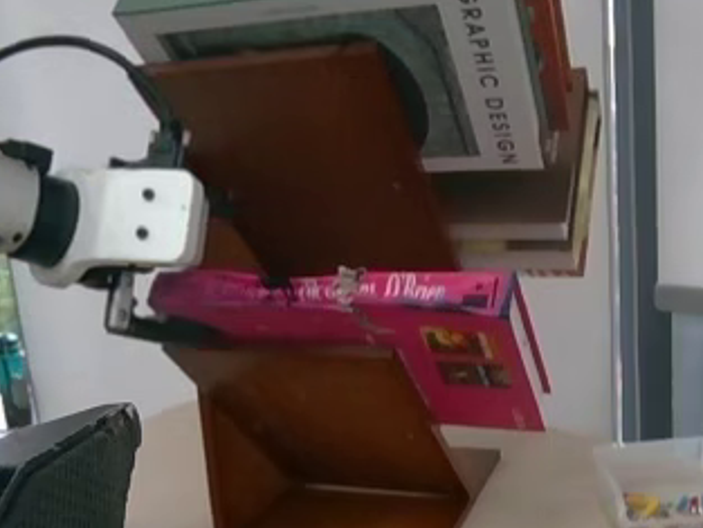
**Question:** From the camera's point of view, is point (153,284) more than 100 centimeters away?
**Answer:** no

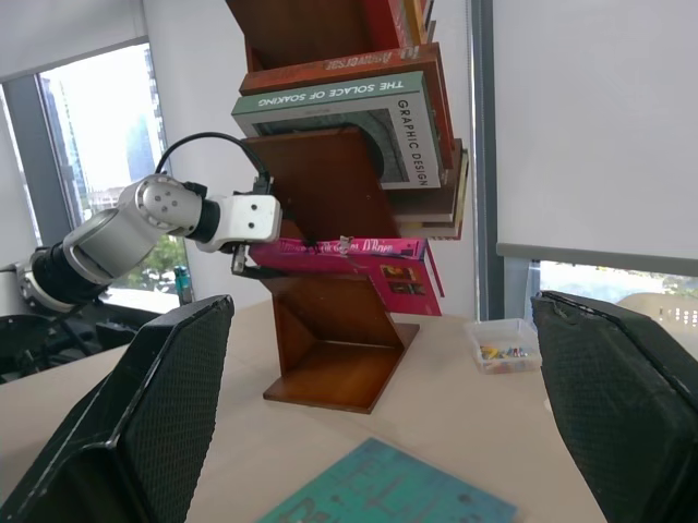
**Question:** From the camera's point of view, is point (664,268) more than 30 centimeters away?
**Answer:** yes

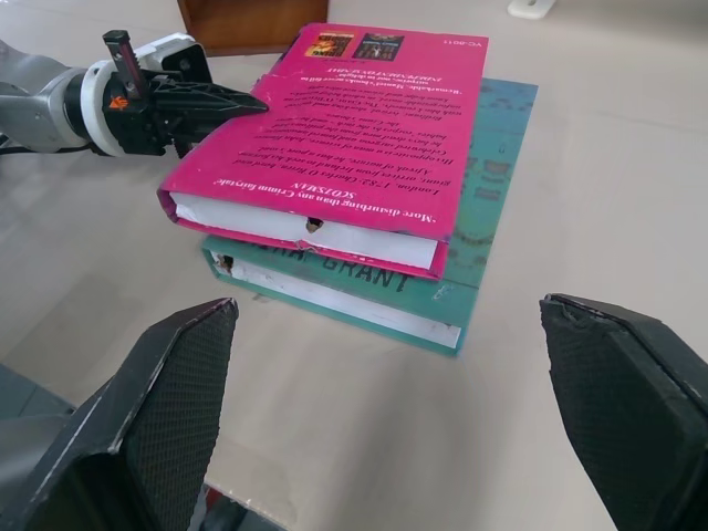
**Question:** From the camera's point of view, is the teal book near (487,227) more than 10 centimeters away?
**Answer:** yes

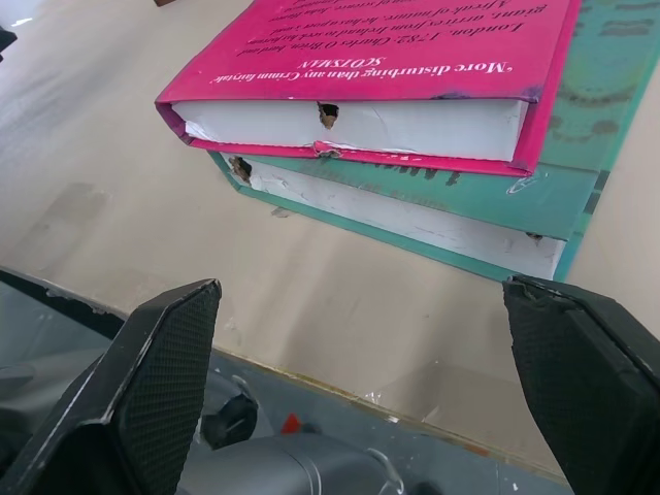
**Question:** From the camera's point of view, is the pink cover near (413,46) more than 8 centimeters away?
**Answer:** yes

